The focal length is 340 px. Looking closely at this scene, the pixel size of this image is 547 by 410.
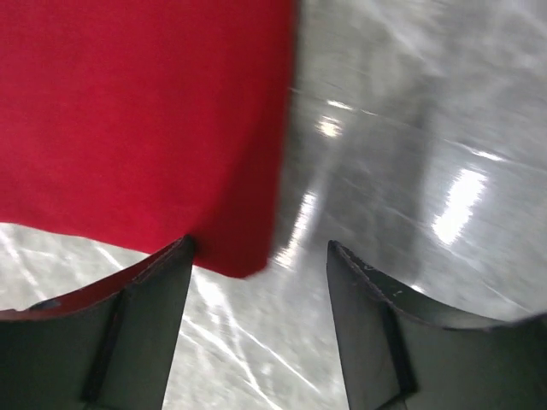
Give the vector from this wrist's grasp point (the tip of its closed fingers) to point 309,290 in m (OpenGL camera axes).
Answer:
(0.024, -0.023, -0.014)

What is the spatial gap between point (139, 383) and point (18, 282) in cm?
20.6

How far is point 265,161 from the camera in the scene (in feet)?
0.484

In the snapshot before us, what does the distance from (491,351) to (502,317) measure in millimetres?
120

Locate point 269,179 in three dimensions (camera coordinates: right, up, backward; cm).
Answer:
(-0.1, 1.2, -15.0)

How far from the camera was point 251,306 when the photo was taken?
17.7 cm

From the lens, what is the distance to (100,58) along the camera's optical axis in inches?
5.99

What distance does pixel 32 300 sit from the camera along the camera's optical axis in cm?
23.8

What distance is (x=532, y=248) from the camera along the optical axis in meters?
0.127

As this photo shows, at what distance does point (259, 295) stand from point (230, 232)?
39 millimetres

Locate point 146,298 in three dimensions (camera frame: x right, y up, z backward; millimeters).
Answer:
(-36, -26, -96)

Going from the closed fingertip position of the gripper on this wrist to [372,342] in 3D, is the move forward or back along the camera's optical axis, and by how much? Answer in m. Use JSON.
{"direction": "back", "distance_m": 0.068}

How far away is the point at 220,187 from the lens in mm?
154

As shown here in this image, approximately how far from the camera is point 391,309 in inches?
2.95

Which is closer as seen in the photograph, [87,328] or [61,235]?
[87,328]

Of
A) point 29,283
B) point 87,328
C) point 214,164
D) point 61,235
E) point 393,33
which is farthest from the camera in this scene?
point 29,283

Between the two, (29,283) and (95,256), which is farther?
(29,283)

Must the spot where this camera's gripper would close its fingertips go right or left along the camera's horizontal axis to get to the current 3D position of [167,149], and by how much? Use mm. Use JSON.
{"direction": "left", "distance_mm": 43}

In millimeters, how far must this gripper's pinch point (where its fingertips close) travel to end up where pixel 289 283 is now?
30

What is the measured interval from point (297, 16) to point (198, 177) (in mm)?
79

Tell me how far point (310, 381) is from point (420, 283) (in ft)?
0.270

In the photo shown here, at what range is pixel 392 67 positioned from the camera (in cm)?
12.5

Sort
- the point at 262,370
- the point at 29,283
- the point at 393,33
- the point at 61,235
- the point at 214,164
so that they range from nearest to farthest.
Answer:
1. the point at 393,33
2. the point at 214,164
3. the point at 262,370
4. the point at 61,235
5. the point at 29,283

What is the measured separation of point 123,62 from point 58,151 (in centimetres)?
6.2

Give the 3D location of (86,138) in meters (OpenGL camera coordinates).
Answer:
(-0.092, 0.034, -0.165)

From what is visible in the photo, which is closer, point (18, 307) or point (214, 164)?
point (214, 164)

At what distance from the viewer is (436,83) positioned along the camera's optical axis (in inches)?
4.82
